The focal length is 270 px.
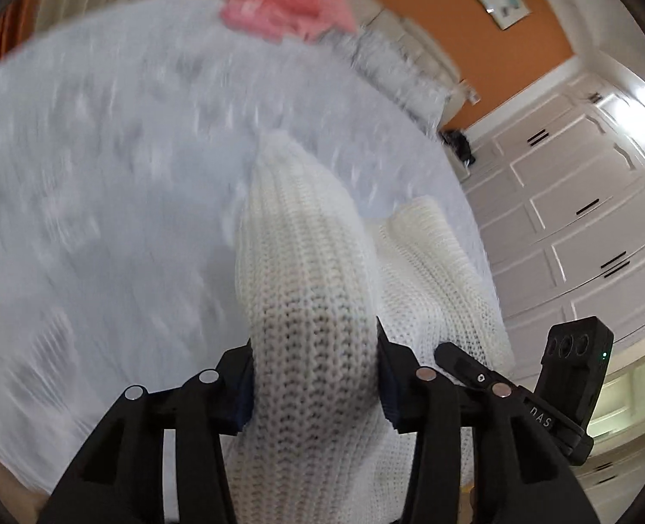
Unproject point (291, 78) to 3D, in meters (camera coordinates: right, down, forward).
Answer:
(-0.084, -0.506, 0.602)

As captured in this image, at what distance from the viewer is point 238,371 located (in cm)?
8.1

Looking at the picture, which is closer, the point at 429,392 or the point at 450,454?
the point at 450,454

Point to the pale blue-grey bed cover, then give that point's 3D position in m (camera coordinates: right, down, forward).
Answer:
[101, 191], at (-0.245, -0.077, 0.211)

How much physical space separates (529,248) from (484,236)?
418 millimetres

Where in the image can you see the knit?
[428,269]

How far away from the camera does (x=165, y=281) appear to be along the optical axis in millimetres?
234

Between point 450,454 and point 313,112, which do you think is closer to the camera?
point 450,454

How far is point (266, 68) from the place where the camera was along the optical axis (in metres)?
0.550

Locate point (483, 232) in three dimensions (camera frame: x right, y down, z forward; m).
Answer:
(1.265, -0.228, 1.800)

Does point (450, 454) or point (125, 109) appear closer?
point (450, 454)

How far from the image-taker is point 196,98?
1.167ft

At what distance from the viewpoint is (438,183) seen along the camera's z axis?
3.278 ft

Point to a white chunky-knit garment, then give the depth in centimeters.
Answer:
(309,278), 9.9 centimeters

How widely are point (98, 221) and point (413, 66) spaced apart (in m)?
1.728

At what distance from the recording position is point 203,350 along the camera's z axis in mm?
232

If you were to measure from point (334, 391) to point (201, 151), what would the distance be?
0.358 metres

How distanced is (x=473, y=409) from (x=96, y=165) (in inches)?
15.05

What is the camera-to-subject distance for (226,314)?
264 millimetres

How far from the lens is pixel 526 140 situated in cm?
158.0
